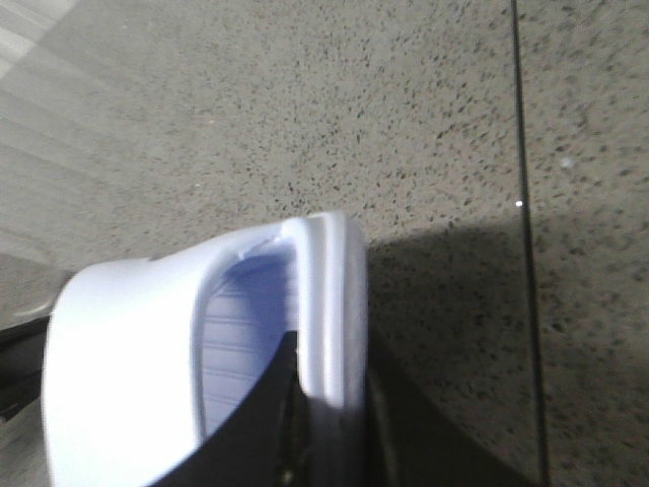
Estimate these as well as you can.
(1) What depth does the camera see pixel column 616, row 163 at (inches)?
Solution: 6.3 inches, roughly.
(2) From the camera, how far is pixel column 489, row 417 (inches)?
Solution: I'd say 6.3 inches.
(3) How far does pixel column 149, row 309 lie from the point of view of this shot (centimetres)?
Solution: Approximately 14.0 centimetres.
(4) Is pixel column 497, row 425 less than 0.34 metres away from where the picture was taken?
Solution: Yep
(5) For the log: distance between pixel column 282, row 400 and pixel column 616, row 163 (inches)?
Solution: The distance is about 5.3 inches.
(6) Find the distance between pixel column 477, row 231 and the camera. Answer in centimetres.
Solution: Estimated at 18.4 centimetres.
